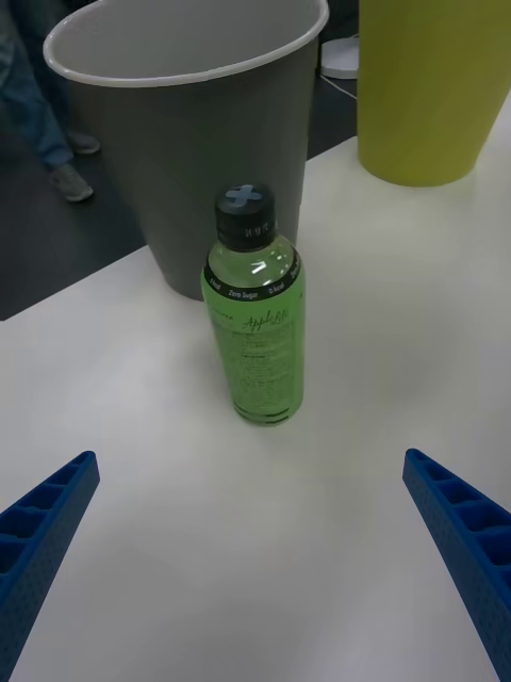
Query: How far apart, point to point, are pixel (440, 286) and the bottle at pixel (254, 310)?
Result: Roughly 11.0 inches
Query: Estimate depth: pixel (366, 629).
Result: Roughly 10.5 inches
Query: What is the distance between the camera and the bottle at pixel (254, 310)?
Result: Roughly 9.1 inches
